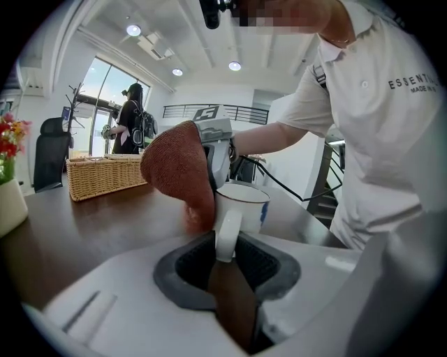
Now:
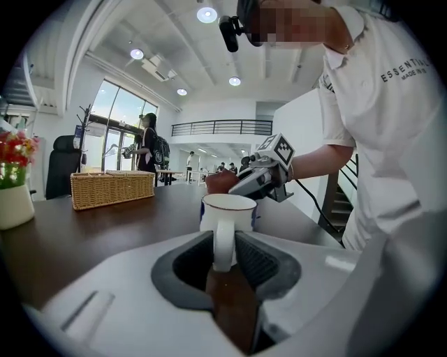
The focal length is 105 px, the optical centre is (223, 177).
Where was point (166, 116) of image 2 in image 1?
[158, 96]
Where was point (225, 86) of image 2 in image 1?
[223, 70]
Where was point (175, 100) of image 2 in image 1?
[169, 80]
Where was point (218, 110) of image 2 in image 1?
[214, 94]
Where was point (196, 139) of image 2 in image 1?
hidden
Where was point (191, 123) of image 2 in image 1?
[184, 105]
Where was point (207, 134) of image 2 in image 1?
hidden
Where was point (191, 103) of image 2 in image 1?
[186, 84]
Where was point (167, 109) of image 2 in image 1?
[160, 89]
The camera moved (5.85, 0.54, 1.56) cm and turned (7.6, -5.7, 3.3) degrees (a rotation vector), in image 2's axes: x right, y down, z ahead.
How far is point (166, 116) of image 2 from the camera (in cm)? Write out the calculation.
Same point in image 1: (158, 96)
Lens distortion: too large to triangulate
Estimated depth: about 558.5 cm
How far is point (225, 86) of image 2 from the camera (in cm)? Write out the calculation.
Same point in image 1: (223, 70)
Lens distortion: too large to triangulate
Estimated depth: about 497.1 cm
